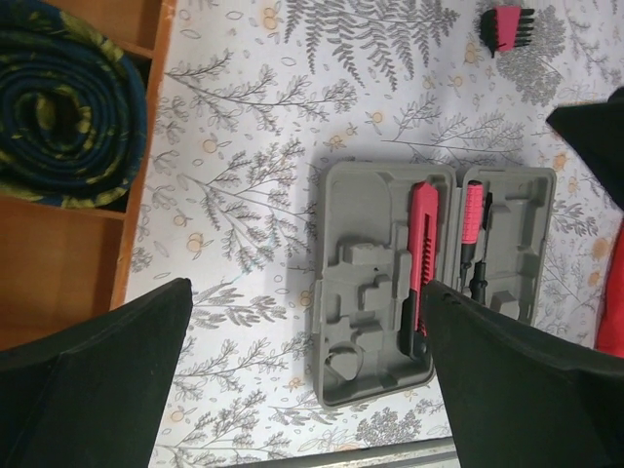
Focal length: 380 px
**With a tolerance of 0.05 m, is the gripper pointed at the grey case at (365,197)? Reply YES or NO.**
NO

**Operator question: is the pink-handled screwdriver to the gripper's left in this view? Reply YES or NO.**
NO

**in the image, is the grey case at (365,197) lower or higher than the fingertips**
higher

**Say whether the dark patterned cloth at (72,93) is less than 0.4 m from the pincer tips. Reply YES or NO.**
YES

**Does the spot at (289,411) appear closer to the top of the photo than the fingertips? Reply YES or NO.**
NO

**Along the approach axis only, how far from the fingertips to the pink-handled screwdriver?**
0.149 m

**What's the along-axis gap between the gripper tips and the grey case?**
0.142 m

